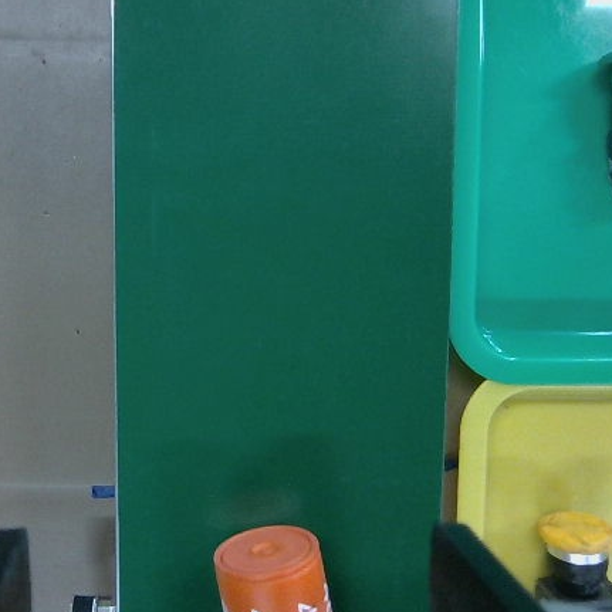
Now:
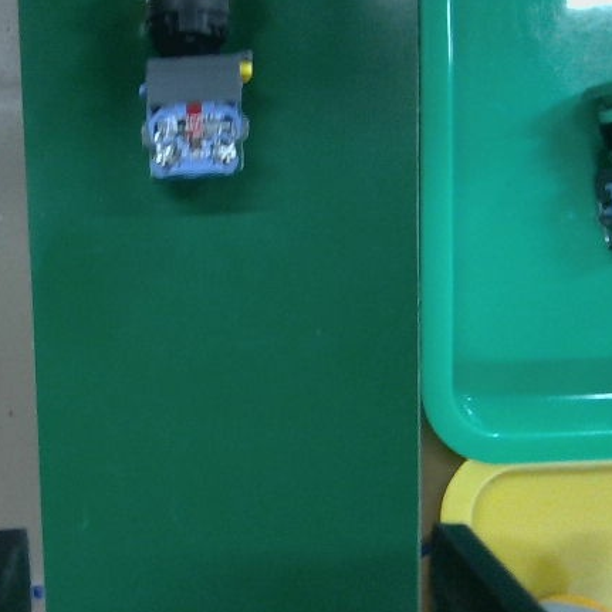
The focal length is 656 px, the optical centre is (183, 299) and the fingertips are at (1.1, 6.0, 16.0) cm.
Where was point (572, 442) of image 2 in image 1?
[581, 367]
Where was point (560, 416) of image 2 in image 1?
[571, 346]
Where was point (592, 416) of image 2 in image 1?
[600, 347]
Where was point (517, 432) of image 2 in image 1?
[532, 357]
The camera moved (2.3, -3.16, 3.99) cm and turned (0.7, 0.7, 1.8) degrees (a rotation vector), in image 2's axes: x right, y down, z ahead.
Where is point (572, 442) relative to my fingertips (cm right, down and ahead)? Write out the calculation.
Same point in image 1: (581, 367)
Lens distortion: small
Corrected for the turn = (581, 367) rotated by (-0.7, -0.7, -1.8) degrees = (573, 362)
Parallax in y = 362 - 442 = -80 px
Pixels from centre = 362 - 299 = 63 px
Depth = (focal length * move down - pixels from centre * move ahead) / parallax = (656 * (-3.16) - 63 * 3.99) / (-80) = (-2072.96 - 251.37) / (-80) = -2324.33 / (-80) = 29.1 cm
Right of the camera = (x - centre x) * depth / focal length = (572 - 183) * 29.1 / 656 = 17.3 cm
Down from the camera = (y - centre y) * depth / focal length = (442 - 299) * 29.1 / 656 = 6.3 cm
Offset = (right, down, depth) - fingertips = (17.3, 6.3, 29.1) - (1.1, 6.0, 16.0) = (16.2, 0.3, 13.1) cm
Would closing now pinch that exact spot? no
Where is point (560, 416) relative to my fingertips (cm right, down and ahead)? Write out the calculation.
Same point in image 1: (571, 346)
Lens distortion: small
Corrected for the turn = (571, 346) rotated by (-0.7, -0.7, -1.8) degrees = (562, 342)
Parallax in y = 342 - 416 = -74 px
Pixels from centre = 342 - 299 = 43 px
Depth = (focal length * move down - pixels from centre * move ahead) / parallax = (656 * (-3.16) - 43 * 3.99) / (-74) = (-2072.96 - 171.57) / (-74) = -2244.53 / (-74) = 30.3 cm
Right of the camera = (x - centre x) * depth / focal length = (560 - 183) * 30.3 / 656 = 17.4 cm
Down from the camera = (y - centre y) * depth / focal length = (416 - 299) * 30.3 / 656 = 5.4 cm
Offset = (right, down, depth) - fingertips = (17.4, 5.4, 30.3) - (1.1, 6.0, 16.0) = (16.3, -0.6, 14.3) cm
Would closing now pinch that exact spot? no
